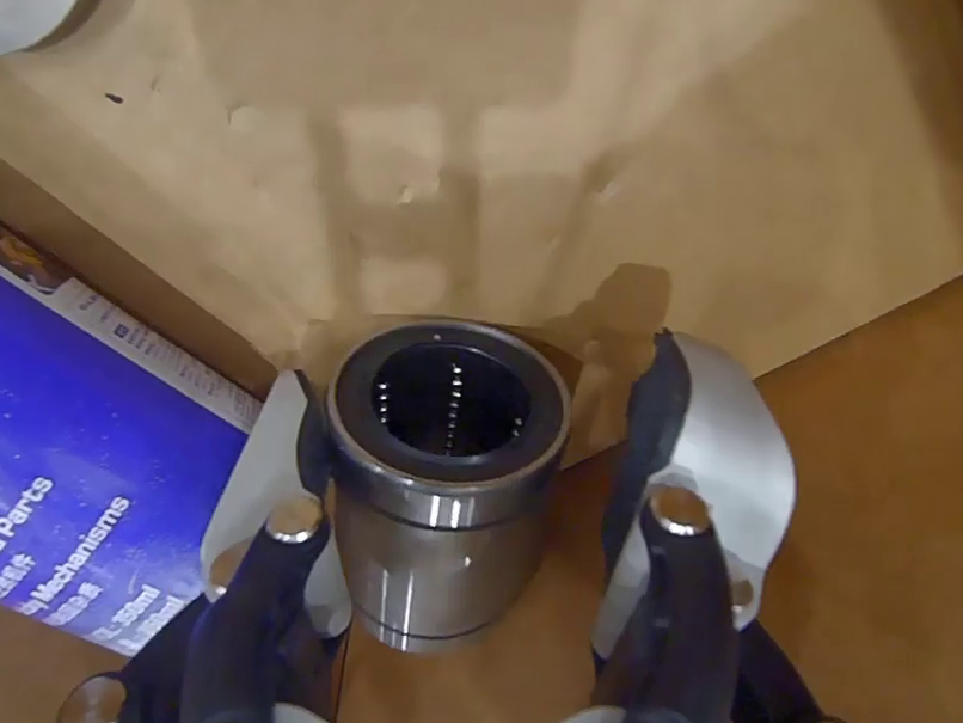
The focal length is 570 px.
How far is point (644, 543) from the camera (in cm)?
8.4
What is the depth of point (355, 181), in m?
0.116
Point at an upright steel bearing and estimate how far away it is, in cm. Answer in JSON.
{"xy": [446, 484], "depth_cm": 9.7}
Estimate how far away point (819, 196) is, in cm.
11.3
